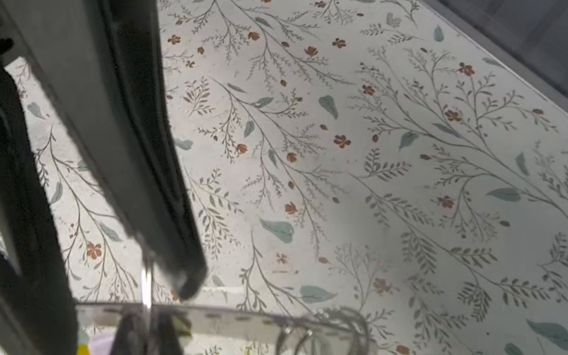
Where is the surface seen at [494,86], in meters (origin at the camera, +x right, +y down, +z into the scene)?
(0.234, -0.107, 0.602)

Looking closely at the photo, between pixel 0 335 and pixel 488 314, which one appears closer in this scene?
pixel 0 335

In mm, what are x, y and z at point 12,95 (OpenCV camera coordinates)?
(-77, -21, 111)

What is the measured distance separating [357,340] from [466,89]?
1.036 ft

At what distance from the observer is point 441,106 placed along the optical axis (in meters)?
0.576

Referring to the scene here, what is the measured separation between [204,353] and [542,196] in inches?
14.37

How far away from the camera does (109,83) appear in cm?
6.5

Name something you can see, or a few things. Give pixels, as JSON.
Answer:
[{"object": "keyring", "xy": [325, 352]}, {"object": "key", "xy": [282, 329]}]

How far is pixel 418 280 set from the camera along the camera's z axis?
47.1 centimetres

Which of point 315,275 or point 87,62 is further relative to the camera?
point 315,275

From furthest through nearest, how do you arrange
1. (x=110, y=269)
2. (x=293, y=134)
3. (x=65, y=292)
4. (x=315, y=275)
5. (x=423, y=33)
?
1. (x=423, y=33)
2. (x=293, y=134)
3. (x=315, y=275)
4. (x=110, y=269)
5. (x=65, y=292)

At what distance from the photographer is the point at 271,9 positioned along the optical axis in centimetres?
60.6

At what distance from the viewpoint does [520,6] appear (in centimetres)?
62.4

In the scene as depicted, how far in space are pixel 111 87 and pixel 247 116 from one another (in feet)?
1.488

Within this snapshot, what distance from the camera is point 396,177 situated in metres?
0.518

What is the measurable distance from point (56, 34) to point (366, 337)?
41.4 cm

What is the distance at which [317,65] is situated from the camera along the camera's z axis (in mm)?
572

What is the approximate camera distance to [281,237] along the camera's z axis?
1.509 ft
